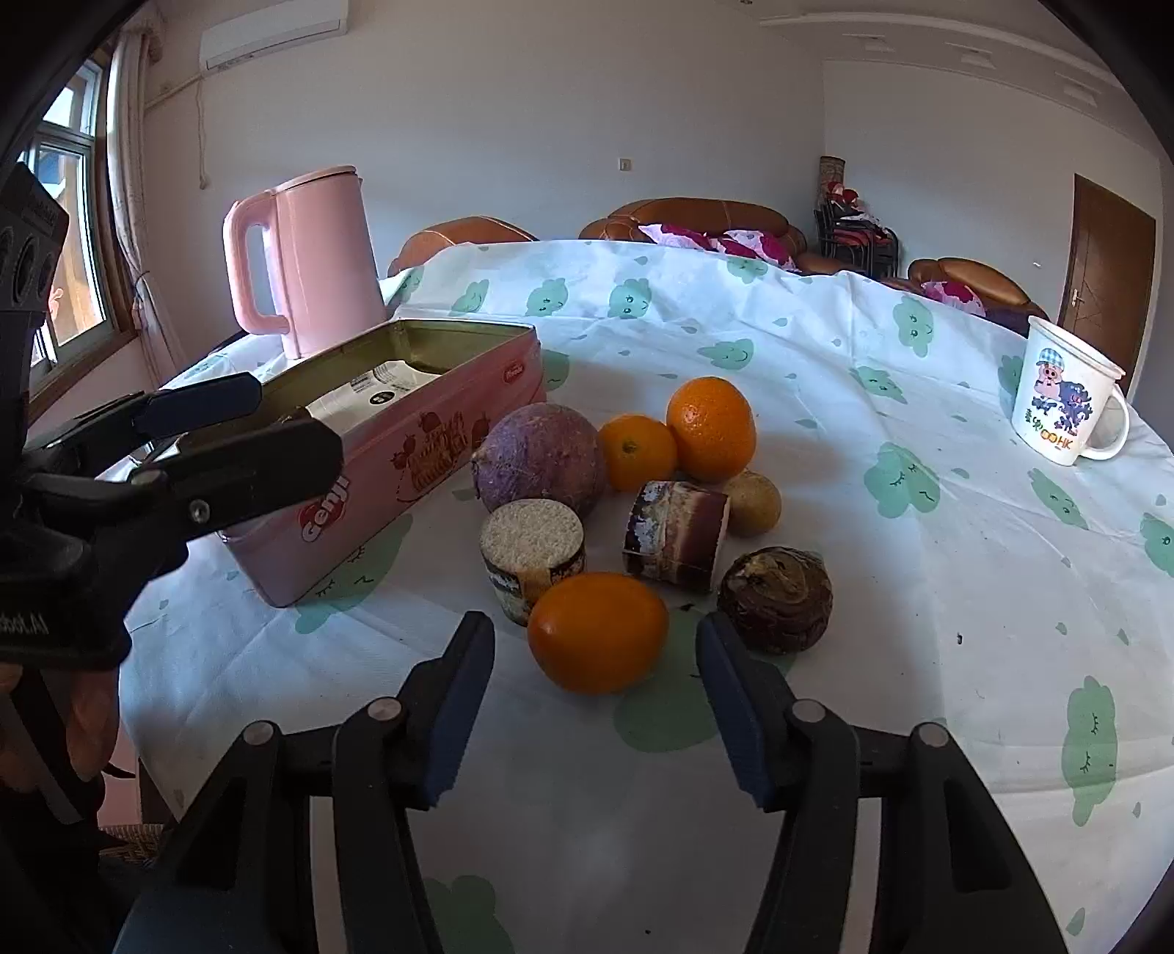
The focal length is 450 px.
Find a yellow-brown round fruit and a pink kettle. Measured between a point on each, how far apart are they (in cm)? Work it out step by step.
Yellow-brown round fruit: at (596, 630), depth ≈ 11.3 cm
Pink kettle: at (320, 260), depth ≈ 37.0 cm
Difference across the image ≈ 42.1 cm
Depth difference = 37.0 − 11.3 = 25.7 cm
Total distance = √(difference across the image² + depth difference²) = √(42.1² + 25.7²) = 49.3 cm
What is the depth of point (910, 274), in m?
2.739
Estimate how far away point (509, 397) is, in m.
0.237
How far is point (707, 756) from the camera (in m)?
0.106
